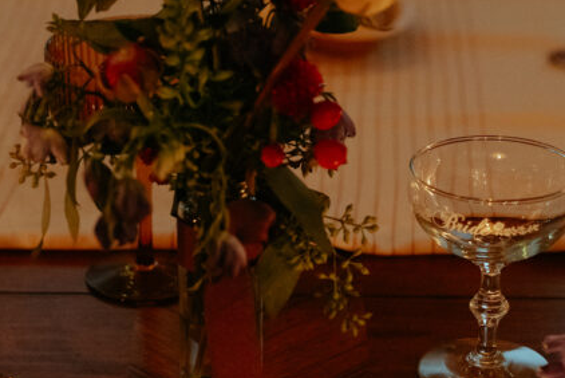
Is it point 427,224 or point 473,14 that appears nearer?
point 427,224

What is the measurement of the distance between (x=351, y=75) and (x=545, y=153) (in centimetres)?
48

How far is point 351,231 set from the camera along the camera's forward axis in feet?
3.55

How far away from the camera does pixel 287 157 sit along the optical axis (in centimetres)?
83

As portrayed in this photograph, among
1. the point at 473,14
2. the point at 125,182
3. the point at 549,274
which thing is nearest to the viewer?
the point at 125,182

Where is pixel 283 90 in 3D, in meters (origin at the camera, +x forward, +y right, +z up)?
(0.79, 0.00, 0.05)

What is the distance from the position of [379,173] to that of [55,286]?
1.08 feet

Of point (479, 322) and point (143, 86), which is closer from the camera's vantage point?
point (143, 86)

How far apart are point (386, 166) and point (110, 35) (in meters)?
0.50

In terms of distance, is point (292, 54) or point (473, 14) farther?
point (473, 14)

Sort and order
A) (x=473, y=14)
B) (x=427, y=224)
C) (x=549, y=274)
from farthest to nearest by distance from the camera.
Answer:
1. (x=473, y=14)
2. (x=549, y=274)
3. (x=427, y=224)

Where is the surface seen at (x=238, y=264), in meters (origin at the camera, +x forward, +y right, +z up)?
(0.77, -0.02, -0.04)

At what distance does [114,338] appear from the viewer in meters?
1.01

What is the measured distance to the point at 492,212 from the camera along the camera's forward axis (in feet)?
3.06

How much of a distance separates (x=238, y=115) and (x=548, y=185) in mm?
301

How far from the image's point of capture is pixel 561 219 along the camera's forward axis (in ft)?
3.06

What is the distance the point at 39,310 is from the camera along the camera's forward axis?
105 centimetres

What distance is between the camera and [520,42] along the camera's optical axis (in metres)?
1.57

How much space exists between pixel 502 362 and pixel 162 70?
335 millimetres

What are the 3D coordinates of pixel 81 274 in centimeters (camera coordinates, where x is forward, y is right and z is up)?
(110, -16, -7)

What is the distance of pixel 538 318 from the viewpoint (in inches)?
41.6

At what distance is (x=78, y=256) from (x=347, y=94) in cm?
40

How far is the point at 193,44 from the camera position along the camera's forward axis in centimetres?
76
